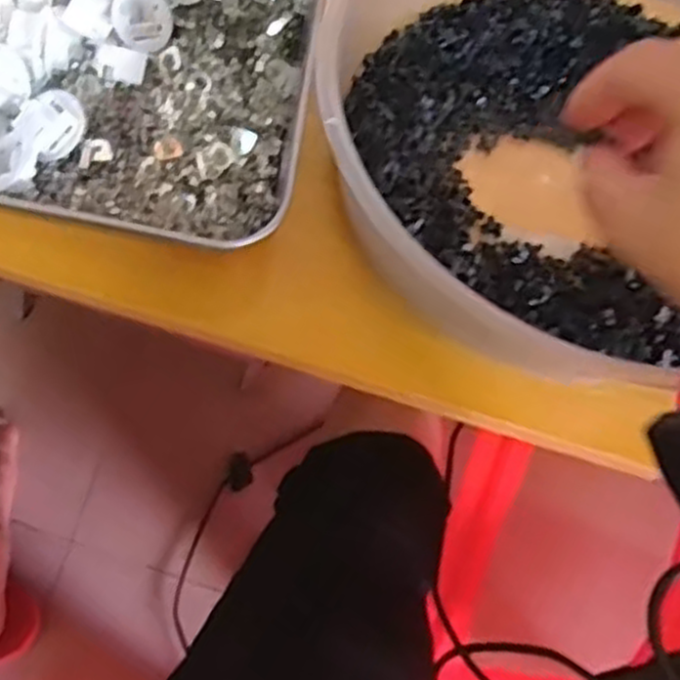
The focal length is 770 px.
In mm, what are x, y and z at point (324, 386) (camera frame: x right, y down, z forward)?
(-21, 44, 830)

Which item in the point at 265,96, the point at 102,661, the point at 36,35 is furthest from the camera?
the point at 102,661

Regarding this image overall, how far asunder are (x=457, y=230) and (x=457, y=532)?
39.2 cm

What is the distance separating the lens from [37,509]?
765 mm

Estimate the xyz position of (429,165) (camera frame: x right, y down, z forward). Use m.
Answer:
(0.040, -0.083, 0.366)

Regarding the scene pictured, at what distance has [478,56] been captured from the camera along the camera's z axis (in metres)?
0.384

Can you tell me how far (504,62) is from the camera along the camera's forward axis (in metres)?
0.387

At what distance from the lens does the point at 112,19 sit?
1.105 ft

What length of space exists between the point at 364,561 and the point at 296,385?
283 millimetres

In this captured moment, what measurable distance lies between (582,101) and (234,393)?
0.597 metres

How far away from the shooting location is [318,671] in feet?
1.698

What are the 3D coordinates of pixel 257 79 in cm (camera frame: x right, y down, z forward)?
(-4.1, -12.8, 36.6)

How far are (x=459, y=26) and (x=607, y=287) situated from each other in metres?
0.143

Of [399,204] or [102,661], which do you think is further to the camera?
[102,661]

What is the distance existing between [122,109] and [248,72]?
0.213ft

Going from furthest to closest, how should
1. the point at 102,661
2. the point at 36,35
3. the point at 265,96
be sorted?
the point at 102,661, the point at 265,96, the point at 36,35

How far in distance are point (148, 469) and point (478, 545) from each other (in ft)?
1.130

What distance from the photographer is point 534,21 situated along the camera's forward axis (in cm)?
38.9

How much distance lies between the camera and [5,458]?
0.772 metres

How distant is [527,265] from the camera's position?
0.361m

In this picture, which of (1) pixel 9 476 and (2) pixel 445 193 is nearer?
(2) pixel 445 193

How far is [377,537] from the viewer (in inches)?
23.17
